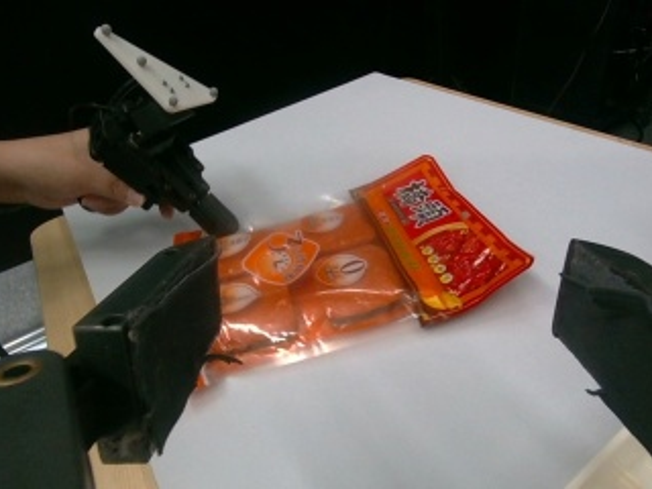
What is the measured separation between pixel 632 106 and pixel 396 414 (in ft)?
5.923

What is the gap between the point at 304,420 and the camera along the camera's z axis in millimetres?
262

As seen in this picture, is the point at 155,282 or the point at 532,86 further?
the point at 532,86

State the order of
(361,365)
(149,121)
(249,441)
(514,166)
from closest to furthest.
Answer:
(249,441) < (361,365) < (149,121) < (514,166)

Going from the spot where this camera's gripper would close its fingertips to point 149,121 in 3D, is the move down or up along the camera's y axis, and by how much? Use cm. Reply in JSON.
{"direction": "up", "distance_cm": 10.0}

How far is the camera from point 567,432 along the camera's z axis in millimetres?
228

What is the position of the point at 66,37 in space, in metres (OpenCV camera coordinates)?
(-0.619, -0.494, 1.072)

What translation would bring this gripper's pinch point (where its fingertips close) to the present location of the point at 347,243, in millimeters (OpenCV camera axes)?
(4, -7, 246)

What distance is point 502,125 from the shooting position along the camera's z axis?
1.674 ft

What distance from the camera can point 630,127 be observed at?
1.626 metres

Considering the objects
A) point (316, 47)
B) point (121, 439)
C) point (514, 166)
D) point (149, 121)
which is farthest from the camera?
point (316, 47)

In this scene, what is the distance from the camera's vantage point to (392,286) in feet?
1.046

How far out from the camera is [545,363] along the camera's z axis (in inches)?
10.33

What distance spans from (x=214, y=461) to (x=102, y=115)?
0.871ft

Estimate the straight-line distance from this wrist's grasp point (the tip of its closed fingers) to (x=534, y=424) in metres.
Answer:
0.183

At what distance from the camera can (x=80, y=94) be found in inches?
45.27

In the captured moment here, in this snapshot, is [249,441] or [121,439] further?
[249,441]

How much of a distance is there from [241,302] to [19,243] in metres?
1.326

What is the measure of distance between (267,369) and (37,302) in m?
1.439

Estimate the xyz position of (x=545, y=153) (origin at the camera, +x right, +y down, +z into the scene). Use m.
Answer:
(0.226, -0.094, 0.447)

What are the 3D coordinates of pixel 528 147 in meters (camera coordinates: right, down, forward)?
(0.216, -0.103, 0.462)

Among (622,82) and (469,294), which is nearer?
(469,294)

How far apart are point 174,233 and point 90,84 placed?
3.050ft

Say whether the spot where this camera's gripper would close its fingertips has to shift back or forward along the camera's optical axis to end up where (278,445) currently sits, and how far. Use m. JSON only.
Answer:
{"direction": "forward", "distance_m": 0.142}

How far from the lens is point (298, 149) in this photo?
21.42 inches

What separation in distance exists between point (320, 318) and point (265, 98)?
1.204 meters

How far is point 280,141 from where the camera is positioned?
0.570 metres
